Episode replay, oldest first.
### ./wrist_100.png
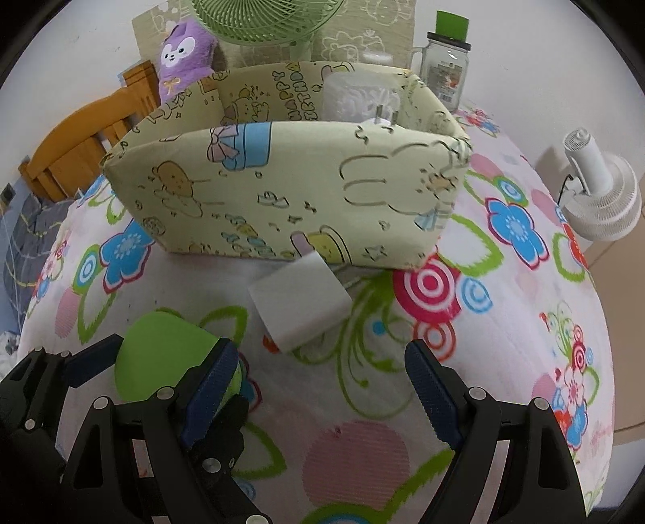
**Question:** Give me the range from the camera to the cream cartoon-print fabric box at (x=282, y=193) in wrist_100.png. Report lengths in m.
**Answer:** It's 0.11 metres away.

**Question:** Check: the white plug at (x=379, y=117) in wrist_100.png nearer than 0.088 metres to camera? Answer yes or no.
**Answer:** No

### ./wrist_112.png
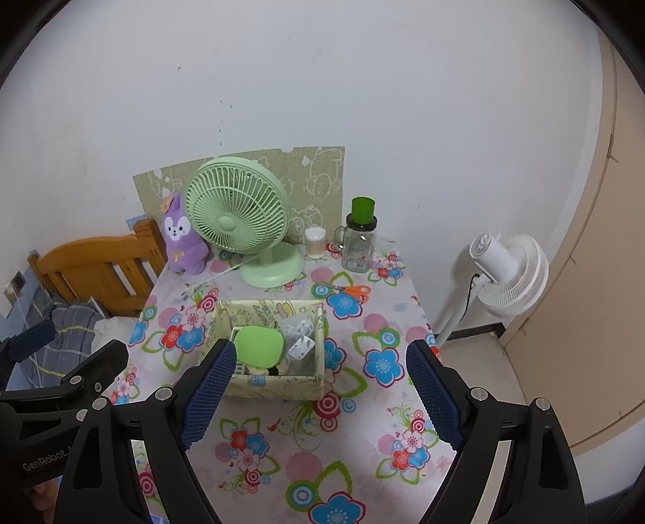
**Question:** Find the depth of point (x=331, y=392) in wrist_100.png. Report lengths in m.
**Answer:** Estimated at 0.13 metres.

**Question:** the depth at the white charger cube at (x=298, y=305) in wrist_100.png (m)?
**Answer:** Close to 0.13 metres.

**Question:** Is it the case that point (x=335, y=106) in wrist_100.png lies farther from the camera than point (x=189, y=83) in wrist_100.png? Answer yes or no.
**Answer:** No

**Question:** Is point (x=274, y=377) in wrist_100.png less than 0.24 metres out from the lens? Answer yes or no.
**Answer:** Yes

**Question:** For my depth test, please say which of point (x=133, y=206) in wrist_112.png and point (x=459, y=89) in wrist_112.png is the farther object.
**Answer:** Point (x=133, y=206) in wrist_112.png lies farther out.

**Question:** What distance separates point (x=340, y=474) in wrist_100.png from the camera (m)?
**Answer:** The depth is 0.10 metres.

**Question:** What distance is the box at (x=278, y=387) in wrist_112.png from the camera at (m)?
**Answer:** Its depth is about 0.34 metres.

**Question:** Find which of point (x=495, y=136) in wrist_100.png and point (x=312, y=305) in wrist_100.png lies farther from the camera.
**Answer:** Probably point (x=495, y=136) in wrist_100.png.

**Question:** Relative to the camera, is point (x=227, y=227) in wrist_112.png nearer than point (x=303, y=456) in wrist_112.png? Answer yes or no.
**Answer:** No

